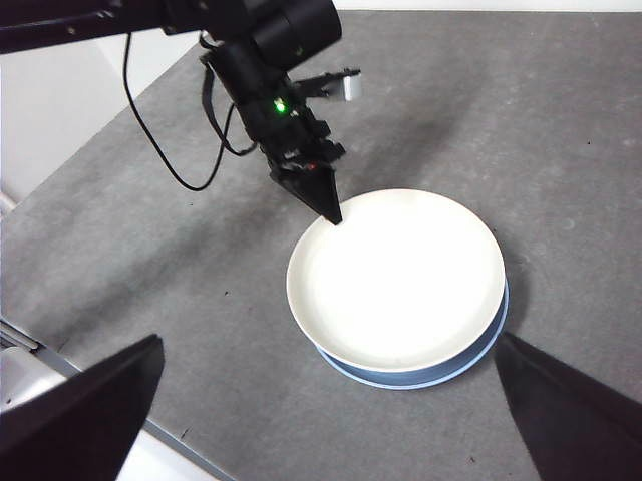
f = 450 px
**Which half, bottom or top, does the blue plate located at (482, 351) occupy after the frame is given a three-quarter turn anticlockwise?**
bottom

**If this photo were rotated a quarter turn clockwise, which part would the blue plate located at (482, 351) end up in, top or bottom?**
bottom

